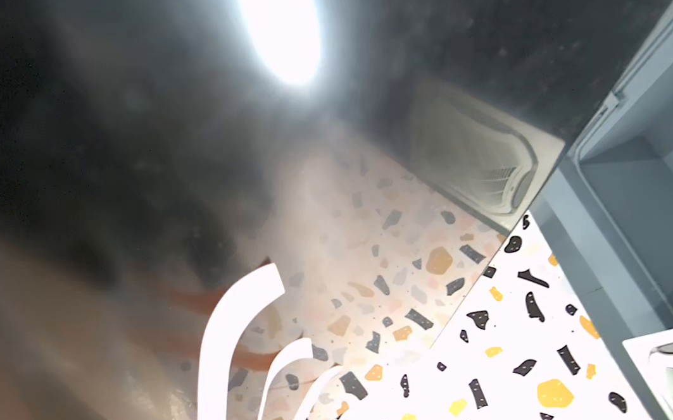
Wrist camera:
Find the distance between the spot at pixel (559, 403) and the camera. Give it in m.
From the viewpoint of this photo, the spot at pixel (559, 403) is 0.840 metres away.

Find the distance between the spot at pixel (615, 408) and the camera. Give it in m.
From the viewpoint of this photo, the spot at pixel (615, 408) is 0.832 metres away.

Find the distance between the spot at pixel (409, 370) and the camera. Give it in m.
From the viewpoint of this photo, the spot at pixel (409, 370) is 0.871 metres away.

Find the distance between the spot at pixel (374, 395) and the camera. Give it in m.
From the viewpoint of this photo, the spot at pixel (374, 395) is 0.856 metres away.

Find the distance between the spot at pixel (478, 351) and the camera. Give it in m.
From the viewpoint of this photo, the spot at pixel (478, 351) is 0.879 metres away.

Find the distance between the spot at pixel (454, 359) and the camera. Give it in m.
From the viewpoint of this photo, the spot at pixel (454, 359) is 0.877 metres away.

